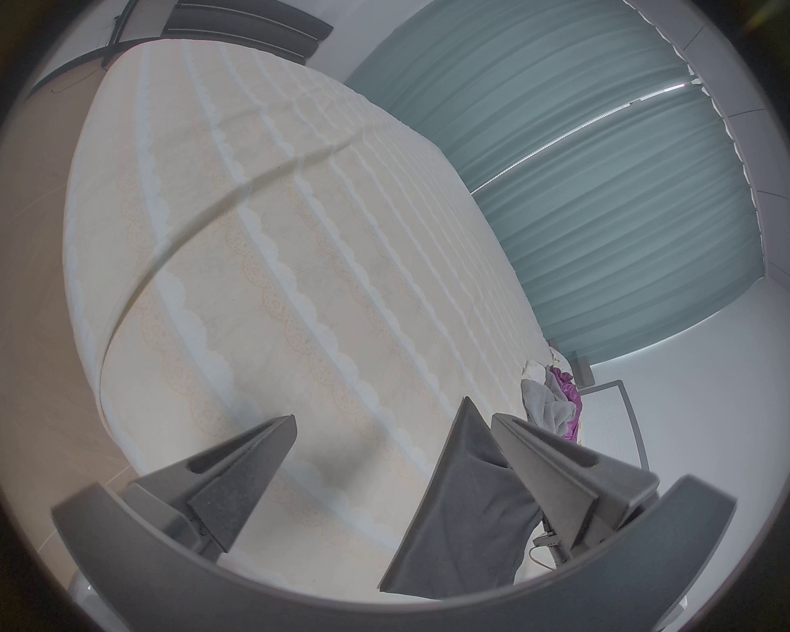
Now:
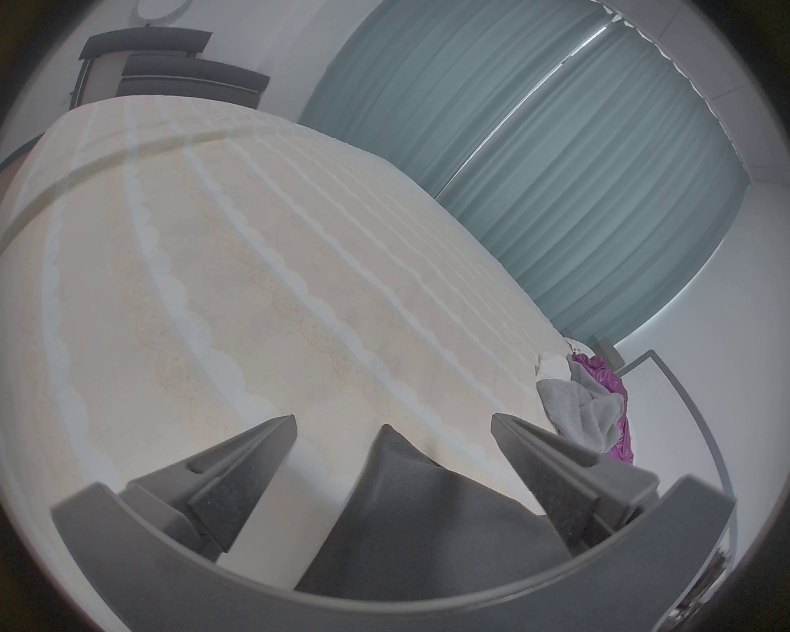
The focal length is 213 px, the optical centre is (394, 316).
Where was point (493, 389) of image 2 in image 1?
[499, 379]
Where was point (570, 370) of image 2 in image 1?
[545, 377]
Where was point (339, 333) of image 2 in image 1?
[448, 342]
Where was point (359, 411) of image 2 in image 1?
[456, 381]
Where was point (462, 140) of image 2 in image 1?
[511, 145]
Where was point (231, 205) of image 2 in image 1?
[389, 244]
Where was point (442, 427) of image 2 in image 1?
[479, 393]
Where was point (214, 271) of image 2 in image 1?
[402, 305]
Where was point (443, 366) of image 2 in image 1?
[481, 362]
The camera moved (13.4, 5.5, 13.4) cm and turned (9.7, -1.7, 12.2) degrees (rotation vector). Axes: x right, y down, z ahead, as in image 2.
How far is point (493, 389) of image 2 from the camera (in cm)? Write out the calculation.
Same point in image 1: (499, 379)
Lens distortion: too large to triangulate
Estimated depth ≈ 22.4 cm
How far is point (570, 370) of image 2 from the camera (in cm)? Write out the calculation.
Same point in image 1: (545, 377)
Lens distortion: too large to triangulate
Estimated depth ≈ 38.8 cm
